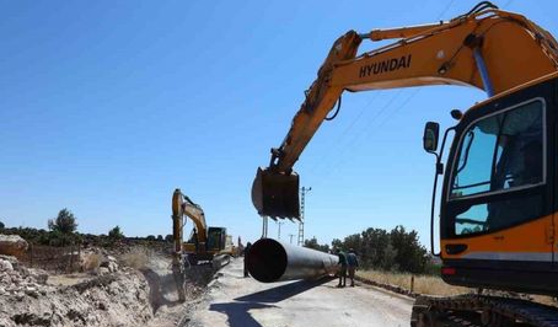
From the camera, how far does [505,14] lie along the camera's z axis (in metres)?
6.79

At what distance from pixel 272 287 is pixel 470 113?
42.5 feet

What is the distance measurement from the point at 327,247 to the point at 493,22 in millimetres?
47301

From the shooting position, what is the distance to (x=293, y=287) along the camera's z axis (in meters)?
17.4

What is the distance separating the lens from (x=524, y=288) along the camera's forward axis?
15.3 ft

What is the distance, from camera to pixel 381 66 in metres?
9.50

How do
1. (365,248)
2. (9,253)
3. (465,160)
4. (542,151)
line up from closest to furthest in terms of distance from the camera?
1. (542,151)
2. (465,160)
3. (9,253)
4. (365,248)

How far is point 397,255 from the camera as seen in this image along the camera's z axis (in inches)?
1681

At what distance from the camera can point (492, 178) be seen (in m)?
5.15

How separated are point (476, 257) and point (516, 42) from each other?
296 cm

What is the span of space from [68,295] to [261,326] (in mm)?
4039

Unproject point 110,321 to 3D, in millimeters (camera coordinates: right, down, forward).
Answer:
(-3925, 3675, 12117)

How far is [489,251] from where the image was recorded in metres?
5.00

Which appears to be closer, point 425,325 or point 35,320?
point 425,325

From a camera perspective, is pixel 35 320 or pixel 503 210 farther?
pixel 35 320

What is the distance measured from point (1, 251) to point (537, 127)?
14.1 m

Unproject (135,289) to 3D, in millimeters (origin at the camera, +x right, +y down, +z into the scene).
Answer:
(-4400, 3882, 16064)

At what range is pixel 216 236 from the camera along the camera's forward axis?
3081 centimetres

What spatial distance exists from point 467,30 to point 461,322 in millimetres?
4052

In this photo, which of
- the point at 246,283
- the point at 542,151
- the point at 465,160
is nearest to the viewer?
the point at 542,151

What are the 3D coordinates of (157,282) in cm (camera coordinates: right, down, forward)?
(-460, 452, 1986)

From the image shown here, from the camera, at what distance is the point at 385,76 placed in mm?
9392
